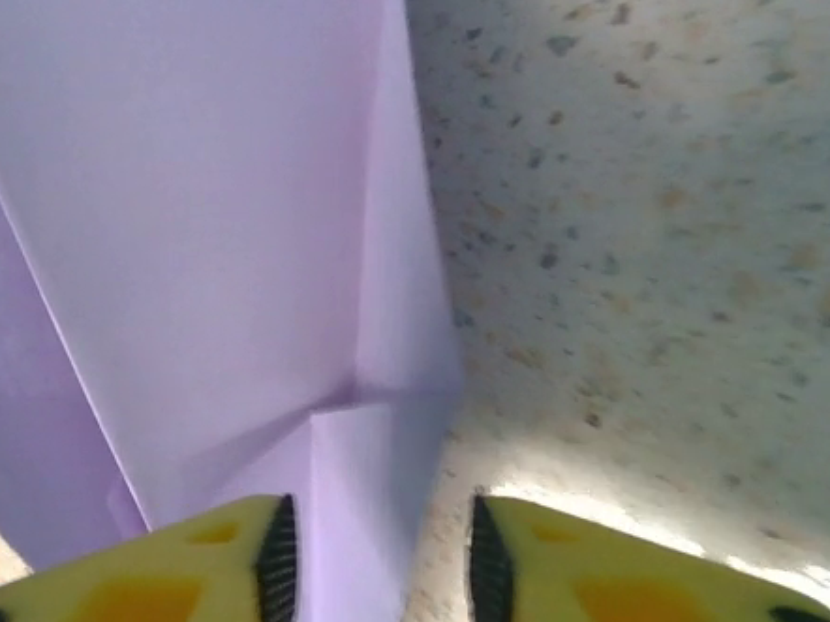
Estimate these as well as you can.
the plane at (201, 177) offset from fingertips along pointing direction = 4.4 cm.
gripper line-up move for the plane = Left 2.9 cm; up 3.1 cm.
